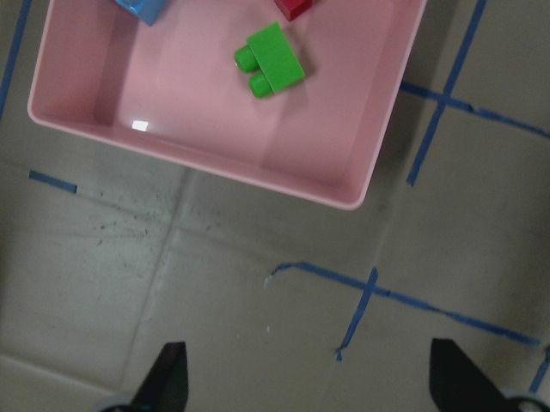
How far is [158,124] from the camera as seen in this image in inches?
18.00

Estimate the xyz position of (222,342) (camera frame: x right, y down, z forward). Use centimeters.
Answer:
(-6.6, 16.6, 49.2)

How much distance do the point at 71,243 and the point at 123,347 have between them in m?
0.14

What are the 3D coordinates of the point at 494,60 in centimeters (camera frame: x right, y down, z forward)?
(23.9, -16.1, 43.4)

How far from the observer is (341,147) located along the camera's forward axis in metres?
0.45

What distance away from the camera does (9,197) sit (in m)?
0.48

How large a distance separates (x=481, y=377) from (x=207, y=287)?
396 mm

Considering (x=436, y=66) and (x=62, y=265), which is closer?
(x=436, y=66)

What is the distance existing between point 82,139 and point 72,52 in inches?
4.21

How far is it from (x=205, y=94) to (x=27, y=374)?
1.383 feet

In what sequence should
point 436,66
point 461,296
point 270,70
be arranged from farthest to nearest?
1. point 461,296
2. point 436,66
3. point 270,70

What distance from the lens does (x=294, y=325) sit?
0.48 meters

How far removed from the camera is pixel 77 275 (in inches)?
19.14

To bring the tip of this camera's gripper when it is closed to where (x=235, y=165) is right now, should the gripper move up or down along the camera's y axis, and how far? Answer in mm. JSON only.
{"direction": "up", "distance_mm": 103}

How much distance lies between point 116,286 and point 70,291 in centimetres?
5.9

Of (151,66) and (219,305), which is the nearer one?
(151,66)

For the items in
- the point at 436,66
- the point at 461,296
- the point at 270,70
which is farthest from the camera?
the point at 461,296

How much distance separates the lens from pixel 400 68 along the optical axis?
34.6 cm

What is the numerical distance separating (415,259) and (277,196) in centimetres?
17.9

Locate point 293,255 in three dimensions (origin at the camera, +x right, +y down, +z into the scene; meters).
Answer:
(0.021, 0.057, 0.473)

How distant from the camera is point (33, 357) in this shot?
1.652 feet

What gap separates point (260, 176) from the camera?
396 mm

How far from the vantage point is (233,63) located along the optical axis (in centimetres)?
44.4

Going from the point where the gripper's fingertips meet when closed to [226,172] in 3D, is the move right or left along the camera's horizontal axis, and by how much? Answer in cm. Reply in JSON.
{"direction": "left", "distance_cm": 5.7}

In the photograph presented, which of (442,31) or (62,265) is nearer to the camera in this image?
(442,31)

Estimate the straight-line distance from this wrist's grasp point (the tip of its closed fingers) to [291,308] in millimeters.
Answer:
328

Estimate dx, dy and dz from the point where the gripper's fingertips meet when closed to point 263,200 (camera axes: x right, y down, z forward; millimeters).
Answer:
(-27, -66, 304)
